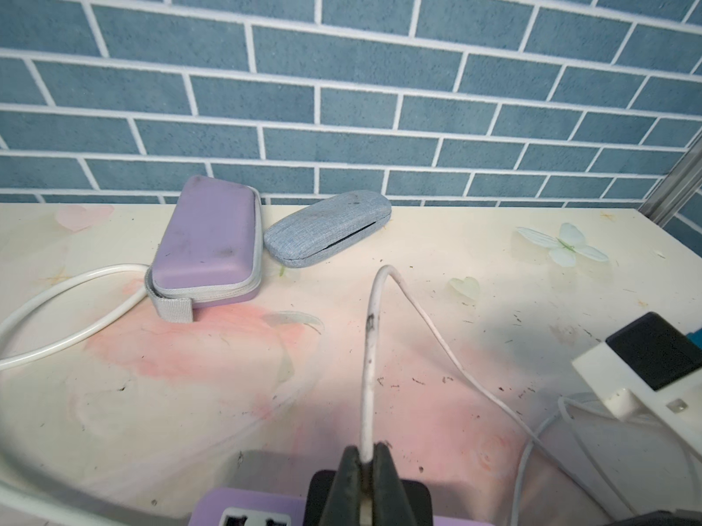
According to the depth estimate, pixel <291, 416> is 19.5 centimetres from the camera.
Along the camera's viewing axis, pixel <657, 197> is 46.6 centimetres out.
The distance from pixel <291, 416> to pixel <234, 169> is 26.3 centimetres.
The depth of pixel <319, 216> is 31.1 centimetres.
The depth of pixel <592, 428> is 20.6 centimetres.
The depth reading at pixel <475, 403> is 21.2 centimetres.
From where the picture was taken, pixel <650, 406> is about 10.7 centimetres away.
